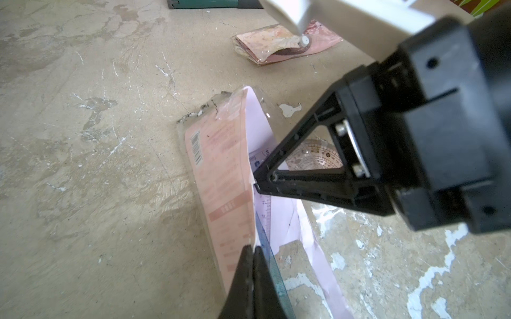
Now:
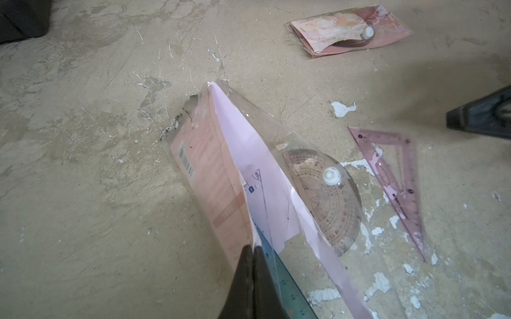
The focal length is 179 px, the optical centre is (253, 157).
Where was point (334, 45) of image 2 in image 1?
[276, 53]
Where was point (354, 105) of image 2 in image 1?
[299, 105]
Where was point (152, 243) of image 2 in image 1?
[104, 271]
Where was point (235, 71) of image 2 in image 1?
[186, 84]
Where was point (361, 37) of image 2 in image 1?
[299, 45]
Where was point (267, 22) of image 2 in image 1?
[214, 36]
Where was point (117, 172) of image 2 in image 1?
[58, 202]
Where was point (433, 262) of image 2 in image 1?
[379, 234]
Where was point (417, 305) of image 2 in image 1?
[370, 275]
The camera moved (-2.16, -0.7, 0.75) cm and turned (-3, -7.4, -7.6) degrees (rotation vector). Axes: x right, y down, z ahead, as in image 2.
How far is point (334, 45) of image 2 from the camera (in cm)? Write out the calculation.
Match in image 1: (276, 53)
Lens distortion: small, but non-square pixels can throw off triangulation
Estimated depth ~ 23.9 cm
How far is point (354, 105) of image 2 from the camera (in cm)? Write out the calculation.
Match in image 1: (299, 105)
Lens distortion: small
Corrected for the turn = (299, 105) rotated by (3, 7.4, 7.6) degrees = (333, 101)
Parallax in x = 333 - 354 = -21 px
Pixels from centre = 333 - 253 = 80 px
Depth = (focal length * move right - pixels from centre * move ahead) / parallax = (179 * (-2.16) - 80 * 0.75) / (-21) = (-386.64 - 60) / (-21) = -446.64 / (-21) = 21.3 cm
